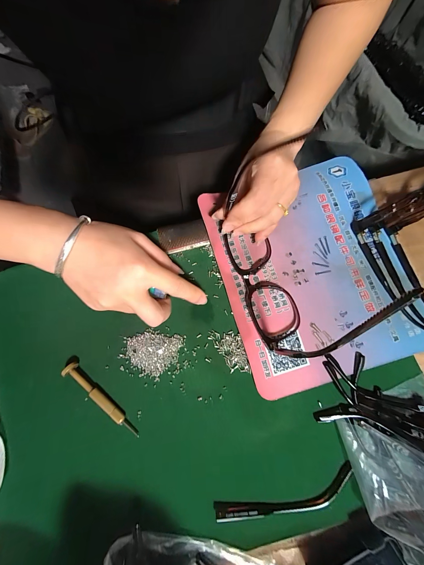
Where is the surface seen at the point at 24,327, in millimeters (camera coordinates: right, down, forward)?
(-198, 48, 244)

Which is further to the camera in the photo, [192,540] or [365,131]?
[365,131]

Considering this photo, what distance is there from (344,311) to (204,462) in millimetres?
204

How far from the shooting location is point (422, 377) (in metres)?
0.232

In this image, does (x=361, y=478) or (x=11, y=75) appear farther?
(x=11, y=75)

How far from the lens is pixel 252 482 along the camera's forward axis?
21.5cm

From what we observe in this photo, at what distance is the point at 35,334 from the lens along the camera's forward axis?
0.801 feet

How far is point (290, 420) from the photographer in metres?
0.226

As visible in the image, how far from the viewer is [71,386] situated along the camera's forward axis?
0.232 m

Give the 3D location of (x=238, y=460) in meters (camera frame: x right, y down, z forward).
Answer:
(0.025, 0.168, 0.219)

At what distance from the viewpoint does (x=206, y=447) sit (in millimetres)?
221

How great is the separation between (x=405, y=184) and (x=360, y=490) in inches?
12.85

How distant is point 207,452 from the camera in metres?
0.220

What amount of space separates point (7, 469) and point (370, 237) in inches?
16.94

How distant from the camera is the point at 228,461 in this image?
21.9 centimetres

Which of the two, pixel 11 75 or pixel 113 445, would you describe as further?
pixel 11 75

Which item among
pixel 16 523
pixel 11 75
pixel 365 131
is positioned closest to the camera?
pixel 16 523

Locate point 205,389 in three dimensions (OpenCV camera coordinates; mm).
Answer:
(-7, 107, 232)

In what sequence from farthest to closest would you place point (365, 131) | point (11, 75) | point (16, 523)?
point (11, 75) > point (365, 131) > point (16, 523)

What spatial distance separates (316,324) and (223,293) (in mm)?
103

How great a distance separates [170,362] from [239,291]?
0.102 meters

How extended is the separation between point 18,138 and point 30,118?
0.125 meters

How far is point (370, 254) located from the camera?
10.02 inches
